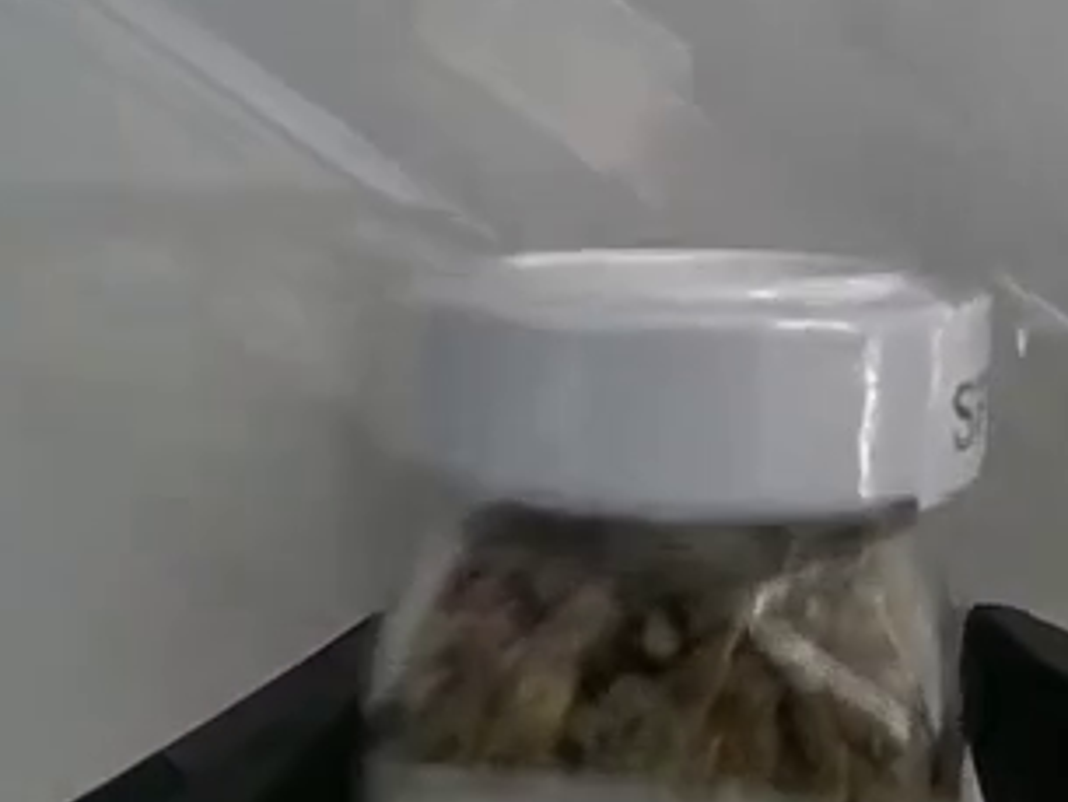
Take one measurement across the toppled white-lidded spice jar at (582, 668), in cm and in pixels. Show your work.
Physical size ≈ 4.3 cm
Endpoints: (379, 654), (949, 694)
Apparent size = √((949 - 379)² + (694 - 654)²) = 571 px
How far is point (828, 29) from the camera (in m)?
0.104
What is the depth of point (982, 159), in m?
0.104
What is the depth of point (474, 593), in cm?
8.4
